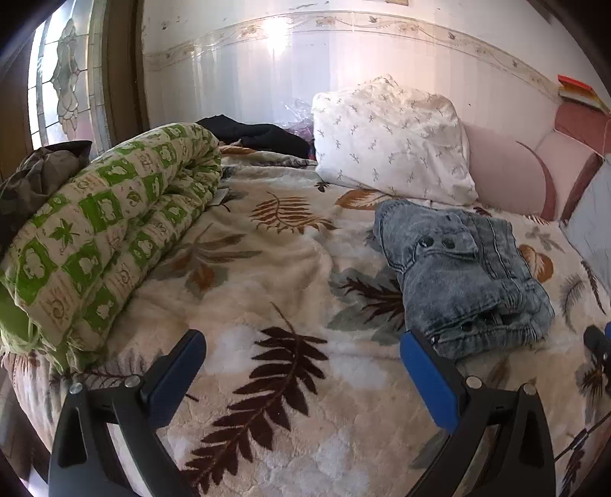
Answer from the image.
**Can you see the folded pants? (yes/no)**
yes

**How far back from the lens is point (259, 288)?**
24.1 cm from the camera.

**Which is the far one, the white pillow or point (343, 297)?**
The white pillow is further.

